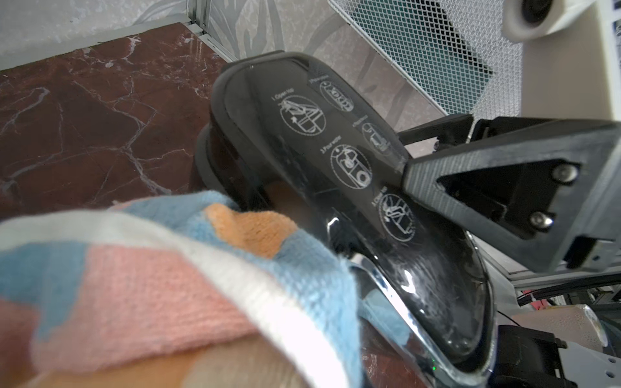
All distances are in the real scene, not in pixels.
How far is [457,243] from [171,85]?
434 mm

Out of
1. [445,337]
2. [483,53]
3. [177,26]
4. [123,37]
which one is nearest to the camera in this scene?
[445,337]

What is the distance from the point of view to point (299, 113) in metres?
0.110

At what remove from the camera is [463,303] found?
0.346 ft

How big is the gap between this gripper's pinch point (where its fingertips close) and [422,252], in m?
0.060

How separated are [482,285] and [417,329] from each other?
0.182 feet

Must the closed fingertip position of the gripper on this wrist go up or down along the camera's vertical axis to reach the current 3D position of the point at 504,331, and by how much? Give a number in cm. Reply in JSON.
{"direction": "down", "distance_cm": 13.5}

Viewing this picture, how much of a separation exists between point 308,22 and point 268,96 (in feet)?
1.361

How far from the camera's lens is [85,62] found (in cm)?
30.6

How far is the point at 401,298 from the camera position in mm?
91

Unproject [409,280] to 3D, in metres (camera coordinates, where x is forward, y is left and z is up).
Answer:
(0.095, -0.044, -0.036)

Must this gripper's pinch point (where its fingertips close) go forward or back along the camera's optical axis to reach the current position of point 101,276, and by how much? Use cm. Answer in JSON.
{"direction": "back", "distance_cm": 4.6}

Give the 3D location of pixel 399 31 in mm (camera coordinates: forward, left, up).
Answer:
(303, -126, 210)

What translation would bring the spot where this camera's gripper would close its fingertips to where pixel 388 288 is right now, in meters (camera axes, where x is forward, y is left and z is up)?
(-0.005, -0.033, 0.013)

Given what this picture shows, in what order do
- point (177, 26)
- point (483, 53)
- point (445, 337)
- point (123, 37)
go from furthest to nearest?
1. point (177, 26)
2. point (123, 37)
3. point (483, 53)
4. point (445, 337)

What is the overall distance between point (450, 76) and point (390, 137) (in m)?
0.283

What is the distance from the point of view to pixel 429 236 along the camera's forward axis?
0.356 feet

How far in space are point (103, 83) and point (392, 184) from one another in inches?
16.13

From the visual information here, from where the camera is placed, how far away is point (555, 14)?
0.104 m

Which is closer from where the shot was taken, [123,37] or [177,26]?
[123,37]

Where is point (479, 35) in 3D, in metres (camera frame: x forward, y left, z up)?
(0.322, -0.252, 0.219)

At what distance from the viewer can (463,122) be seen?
6.45 inches

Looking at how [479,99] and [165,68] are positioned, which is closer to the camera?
[479,99]

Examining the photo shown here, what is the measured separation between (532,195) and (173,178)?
0.351 meters

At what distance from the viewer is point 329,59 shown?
454 mm

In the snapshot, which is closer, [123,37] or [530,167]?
[530,167]

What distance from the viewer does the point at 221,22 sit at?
49.6 cm
